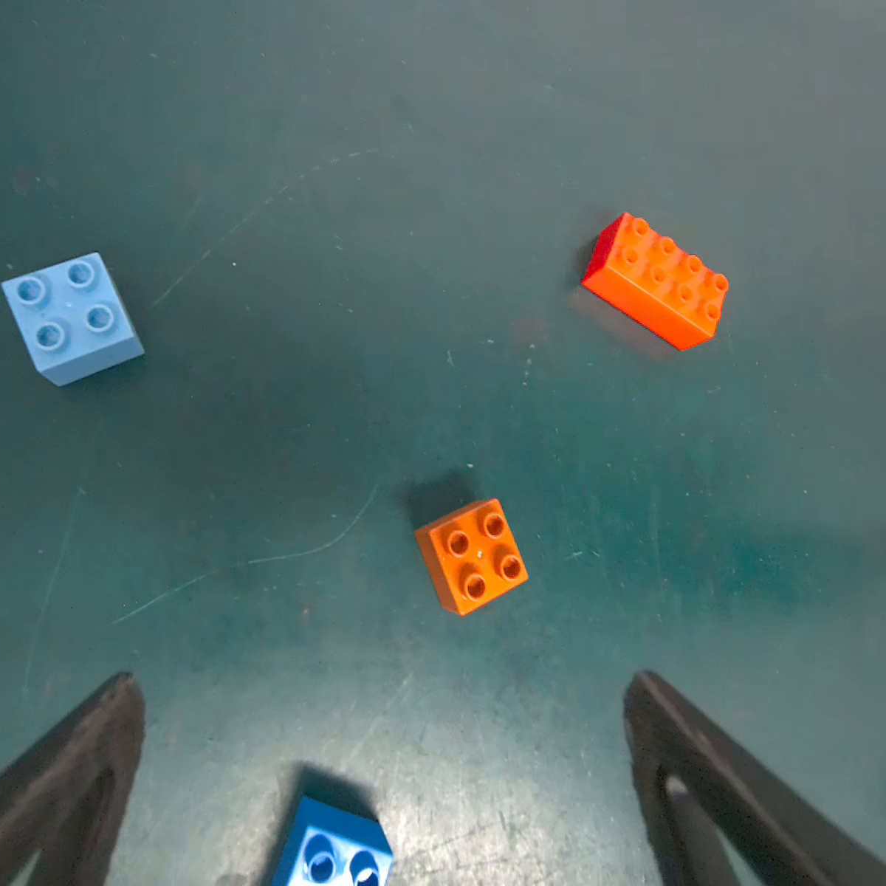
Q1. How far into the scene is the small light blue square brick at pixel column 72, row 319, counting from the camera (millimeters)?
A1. 171 millimeters

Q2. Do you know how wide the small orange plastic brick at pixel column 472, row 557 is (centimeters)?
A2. 3.5 centimeters

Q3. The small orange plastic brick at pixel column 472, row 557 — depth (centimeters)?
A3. 18.5 centimeters

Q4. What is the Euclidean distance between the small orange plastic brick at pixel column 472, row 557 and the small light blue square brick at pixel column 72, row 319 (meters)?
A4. 0.162 meters

